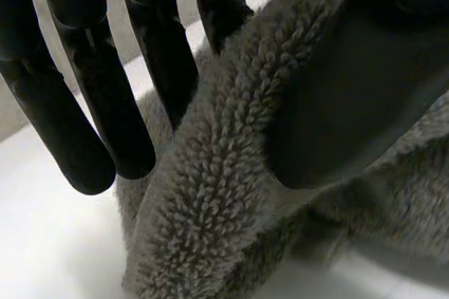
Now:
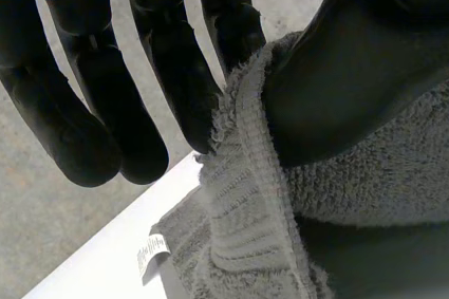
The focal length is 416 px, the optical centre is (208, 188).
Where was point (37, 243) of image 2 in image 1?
out of view
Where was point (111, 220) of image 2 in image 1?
out of view
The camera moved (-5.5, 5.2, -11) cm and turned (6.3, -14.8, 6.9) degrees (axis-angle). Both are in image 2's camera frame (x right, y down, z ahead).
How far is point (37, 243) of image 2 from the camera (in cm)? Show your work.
Match in image 1: out of view, so can't triangulate
Depth by eye ≈ 66.2 cm
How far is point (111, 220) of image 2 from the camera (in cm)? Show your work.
Match in image 1: out of view, so can't triangulate
Depth by eye ≈ 69.7 cm
